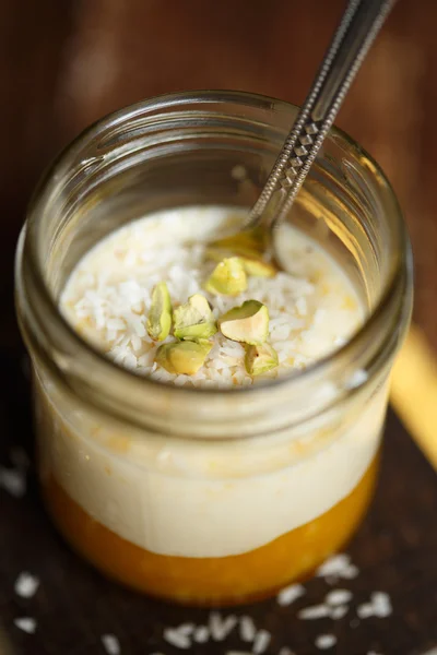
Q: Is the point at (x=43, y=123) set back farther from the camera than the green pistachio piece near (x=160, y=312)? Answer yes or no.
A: yes
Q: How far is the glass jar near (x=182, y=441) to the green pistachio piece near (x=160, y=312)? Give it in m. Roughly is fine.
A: approx. 0.03 meters
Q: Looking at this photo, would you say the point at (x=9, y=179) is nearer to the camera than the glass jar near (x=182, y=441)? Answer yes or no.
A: no
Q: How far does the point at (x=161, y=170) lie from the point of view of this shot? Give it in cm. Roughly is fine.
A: approx. 33 centimeters
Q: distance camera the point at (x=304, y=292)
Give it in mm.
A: approx. 313 millimeters
